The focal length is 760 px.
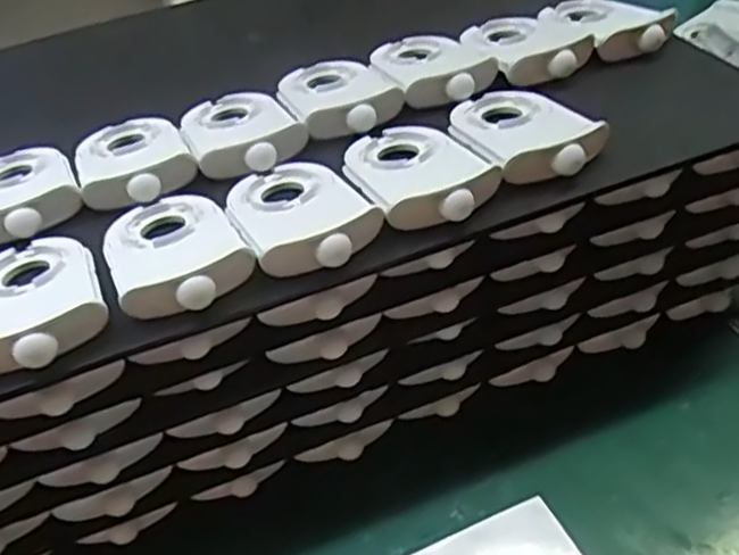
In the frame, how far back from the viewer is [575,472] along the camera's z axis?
39.6cm

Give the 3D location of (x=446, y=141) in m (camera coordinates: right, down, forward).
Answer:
(0.039, -0.069, 0.386)

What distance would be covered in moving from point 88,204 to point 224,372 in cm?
11.4

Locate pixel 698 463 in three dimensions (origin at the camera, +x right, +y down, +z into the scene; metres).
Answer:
(0.172, 0.097, 0.396)

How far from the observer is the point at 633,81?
43.6cm

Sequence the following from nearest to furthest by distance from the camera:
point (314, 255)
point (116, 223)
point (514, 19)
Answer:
point (314, 255)
point (116, 223)
point (514, 19)

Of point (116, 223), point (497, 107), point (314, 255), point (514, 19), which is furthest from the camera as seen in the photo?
point (514, 19)

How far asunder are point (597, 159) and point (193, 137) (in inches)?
8.36

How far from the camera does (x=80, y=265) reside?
1.120ft

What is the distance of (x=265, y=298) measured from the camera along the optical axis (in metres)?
0.33

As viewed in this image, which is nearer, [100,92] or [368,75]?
[368,75]

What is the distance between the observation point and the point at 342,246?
32.3cm

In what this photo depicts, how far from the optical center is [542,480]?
0.39 metres

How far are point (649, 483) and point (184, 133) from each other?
0.31 metres

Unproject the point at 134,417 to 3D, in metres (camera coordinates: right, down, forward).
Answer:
(-0.107, 0.064, 0.347)

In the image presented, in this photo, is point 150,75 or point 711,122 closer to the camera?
point 711,122

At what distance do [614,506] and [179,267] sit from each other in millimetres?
242

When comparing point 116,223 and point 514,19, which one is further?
point 514,19

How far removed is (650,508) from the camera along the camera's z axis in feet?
1.23

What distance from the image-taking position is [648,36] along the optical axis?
0.45m

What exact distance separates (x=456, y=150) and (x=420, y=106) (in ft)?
0.20

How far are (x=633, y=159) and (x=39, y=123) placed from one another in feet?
1.23

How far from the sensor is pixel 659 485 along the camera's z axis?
0.39m
